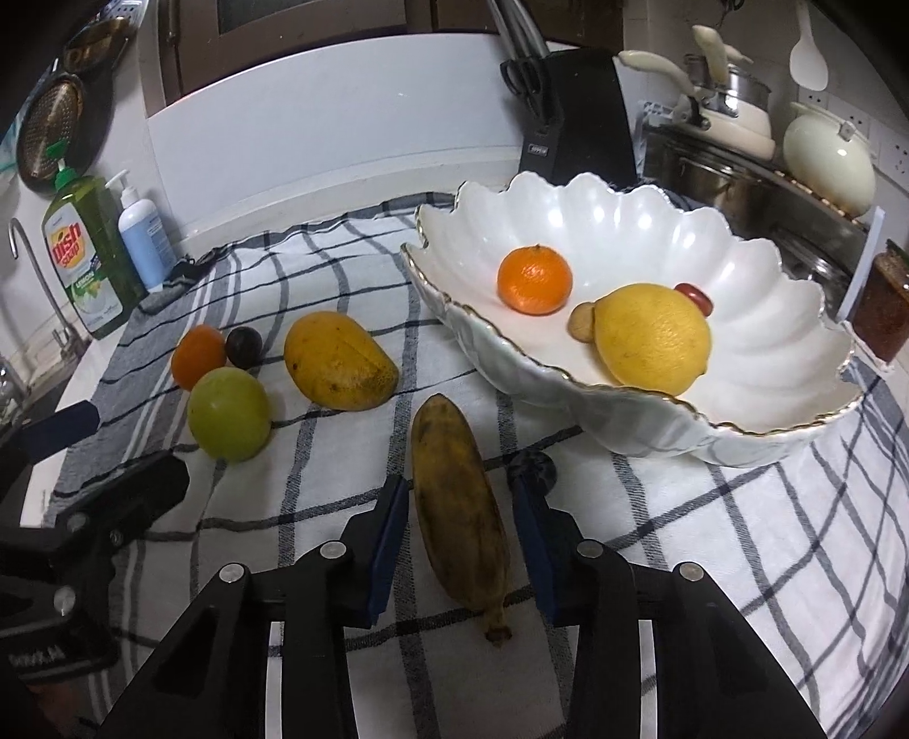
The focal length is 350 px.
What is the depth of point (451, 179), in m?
0.434
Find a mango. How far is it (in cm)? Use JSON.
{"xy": [338, 361], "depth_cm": 16.6}
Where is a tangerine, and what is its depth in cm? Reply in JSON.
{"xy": [534, 279], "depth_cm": 19.6}
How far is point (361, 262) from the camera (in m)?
0.297
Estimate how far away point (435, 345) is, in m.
0.211
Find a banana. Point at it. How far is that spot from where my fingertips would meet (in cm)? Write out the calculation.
Where the fingertips would meet: at (462, 487), depth ≈ 12.9 cm
Banana: at (459, 511), depth ≈ 11.7 cm
Ahead = object depth - fingertip depth = 11.7 - 12.9 = -1.2 cm
Right of the fingertips ≈ -0.1 cm
Down from the fingertips ≈ 0.5 cm
Distance = sqrt(ahead^2 + right^2 + down^2) = sqrt((-1.2)^2 + (-0.1)^2 + 0.5^2) = 1.3 cm
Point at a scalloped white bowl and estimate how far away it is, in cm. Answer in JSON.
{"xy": [738, 437], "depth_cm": 8.4}
